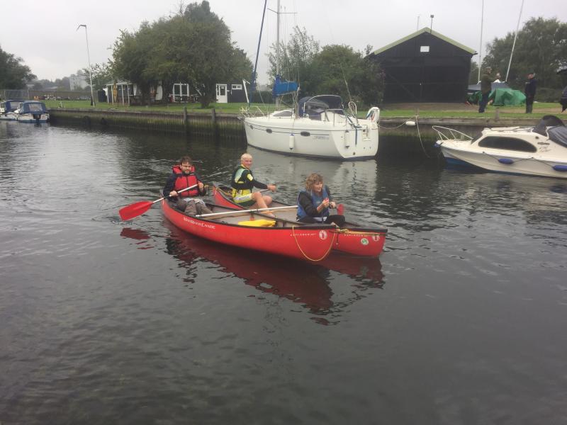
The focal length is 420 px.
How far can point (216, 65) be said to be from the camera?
4259cm

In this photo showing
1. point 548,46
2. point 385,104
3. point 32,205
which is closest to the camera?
point 32,205

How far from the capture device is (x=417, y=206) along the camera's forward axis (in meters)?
14.2

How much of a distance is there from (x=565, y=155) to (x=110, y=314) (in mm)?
18865

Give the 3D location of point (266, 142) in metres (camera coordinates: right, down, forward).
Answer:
(-1.07, -4.47, 26.86)

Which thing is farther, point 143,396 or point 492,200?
point 492,200

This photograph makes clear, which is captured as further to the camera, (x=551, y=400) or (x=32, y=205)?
(x=32, y=205)

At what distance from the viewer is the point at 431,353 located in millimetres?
6141

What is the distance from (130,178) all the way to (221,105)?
32587mm

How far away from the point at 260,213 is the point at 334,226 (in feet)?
8.82

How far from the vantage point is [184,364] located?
19.5 feet

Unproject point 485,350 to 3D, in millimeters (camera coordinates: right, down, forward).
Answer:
(3004, 2057, 6223)

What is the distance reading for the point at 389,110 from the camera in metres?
34.3

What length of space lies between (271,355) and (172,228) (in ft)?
22.3

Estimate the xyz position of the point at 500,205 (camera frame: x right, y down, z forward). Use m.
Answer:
(7.28, -0.23, 14.09)

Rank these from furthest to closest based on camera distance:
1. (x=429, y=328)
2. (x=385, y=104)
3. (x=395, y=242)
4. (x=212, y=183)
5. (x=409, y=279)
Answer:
(x=385, y=104) > (x=212, y=183) > (x=395, y=242) > (x=409, y=279) > (x=429, y=328)

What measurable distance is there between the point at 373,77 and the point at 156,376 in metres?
32.5

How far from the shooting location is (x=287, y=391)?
540 cm

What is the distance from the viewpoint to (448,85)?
3550 cm

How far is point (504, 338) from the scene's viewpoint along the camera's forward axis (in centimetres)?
654

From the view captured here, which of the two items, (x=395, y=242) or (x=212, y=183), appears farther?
(x=212, y=183)

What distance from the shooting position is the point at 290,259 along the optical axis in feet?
31.8

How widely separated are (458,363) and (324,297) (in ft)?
8.88
